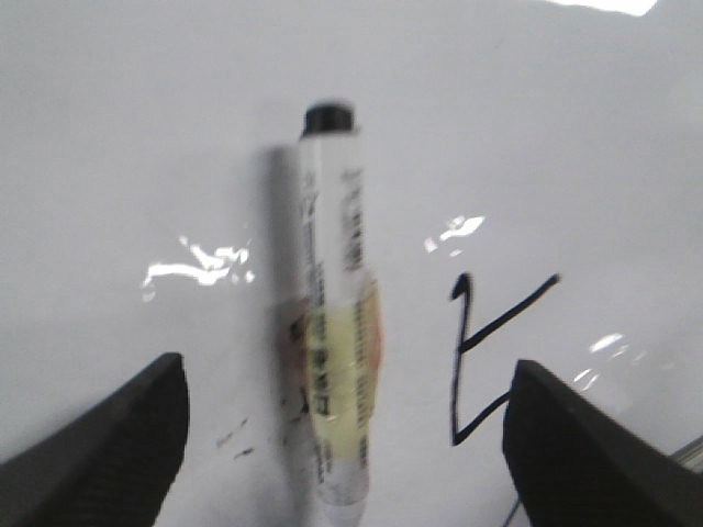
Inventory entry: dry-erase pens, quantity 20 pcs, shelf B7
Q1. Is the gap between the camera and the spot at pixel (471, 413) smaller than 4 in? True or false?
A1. false

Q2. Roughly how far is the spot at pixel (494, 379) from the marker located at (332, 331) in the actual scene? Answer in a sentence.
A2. The Euclidean distance from the spot at pixel (494, 379) to the marker located at (332, 331) measures 4 in.

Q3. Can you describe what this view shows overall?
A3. A slim, mostly white object with a black end and a yellowish section lies on a shiny pale grey surface, with something orange-brown showing on both sides of it. To its right is a thin black zigzag shape, and bright reflections show on the surface. Dark, rounded gripper fingers reach in from the lower left and lower right.

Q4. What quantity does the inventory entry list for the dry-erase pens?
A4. 20 pcs.

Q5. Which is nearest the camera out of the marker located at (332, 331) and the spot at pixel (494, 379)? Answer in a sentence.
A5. Measured from the camera, the closer of the marker located at (332, 331) and the spot at pixel (494, 379) is the marker located at (332, 331).

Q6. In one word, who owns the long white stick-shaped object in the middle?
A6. Unknown; the photo can't show who owns it.

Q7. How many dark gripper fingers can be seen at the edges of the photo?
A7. Two.

